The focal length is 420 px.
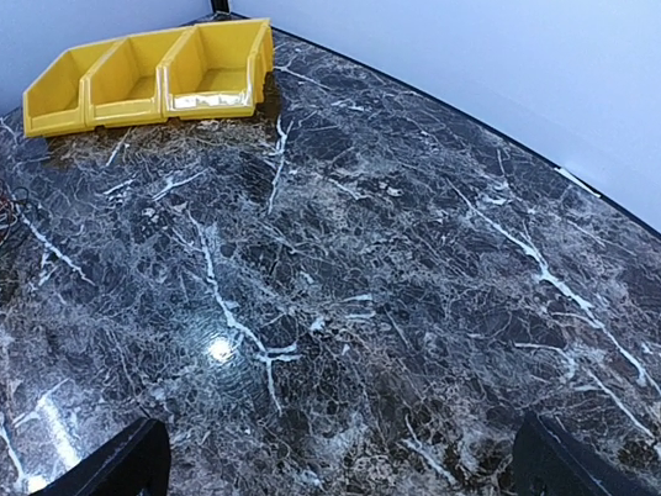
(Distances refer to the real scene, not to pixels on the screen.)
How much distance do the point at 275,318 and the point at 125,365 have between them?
0.133 meters

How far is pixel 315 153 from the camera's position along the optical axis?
0.463m

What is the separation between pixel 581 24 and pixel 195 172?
45.1 centimetres

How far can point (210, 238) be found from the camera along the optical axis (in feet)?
1.284

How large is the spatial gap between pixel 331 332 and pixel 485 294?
0.134m

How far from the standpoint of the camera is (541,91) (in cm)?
43.0

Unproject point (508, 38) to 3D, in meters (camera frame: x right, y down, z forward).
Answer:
(0.207, -0.242, 0.421)

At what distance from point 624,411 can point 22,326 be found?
537 mm

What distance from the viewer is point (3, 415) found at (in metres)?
0.275

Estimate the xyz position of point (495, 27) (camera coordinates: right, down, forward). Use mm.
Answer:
(193, -258, 425)

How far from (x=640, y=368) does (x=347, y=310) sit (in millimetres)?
260

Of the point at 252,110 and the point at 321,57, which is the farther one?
the point at 321,57

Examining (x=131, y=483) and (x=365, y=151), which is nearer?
(x=131, y=483)

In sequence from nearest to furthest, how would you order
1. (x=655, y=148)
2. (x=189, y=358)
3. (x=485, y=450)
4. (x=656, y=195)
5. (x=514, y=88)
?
1. (x=485, y=450)
2. (x=189, y=358)
3. (x=655, y=148)
4. (x=656, y=195)
5. (x=514, y=88)

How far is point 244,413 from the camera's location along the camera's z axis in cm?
28.7

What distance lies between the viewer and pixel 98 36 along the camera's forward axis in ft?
2.283

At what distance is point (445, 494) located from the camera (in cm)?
24.4

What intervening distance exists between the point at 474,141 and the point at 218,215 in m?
0.301

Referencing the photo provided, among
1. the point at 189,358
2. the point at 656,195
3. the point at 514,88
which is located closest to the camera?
the point at 189,358

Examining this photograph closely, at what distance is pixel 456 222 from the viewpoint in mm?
391

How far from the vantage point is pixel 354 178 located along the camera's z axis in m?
0.435

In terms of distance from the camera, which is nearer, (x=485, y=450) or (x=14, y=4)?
(x=485, y=450)

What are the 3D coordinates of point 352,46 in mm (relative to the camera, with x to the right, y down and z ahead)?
(34, -324, 629)
